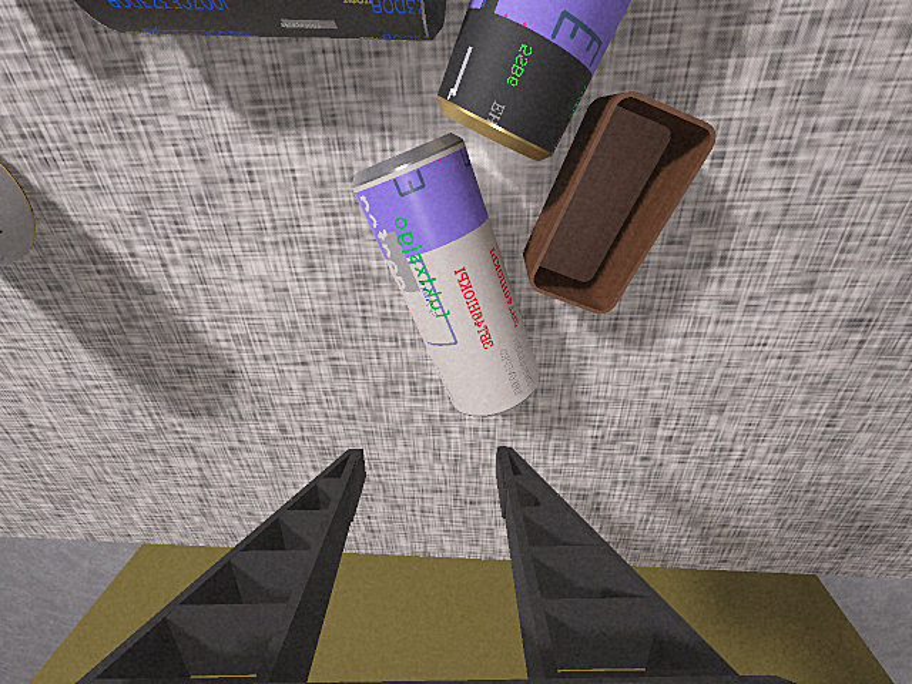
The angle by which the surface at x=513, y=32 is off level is 16°.
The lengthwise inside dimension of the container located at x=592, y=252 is 3.2in.
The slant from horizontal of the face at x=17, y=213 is 90°.
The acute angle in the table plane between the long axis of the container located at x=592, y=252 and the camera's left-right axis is 71°.
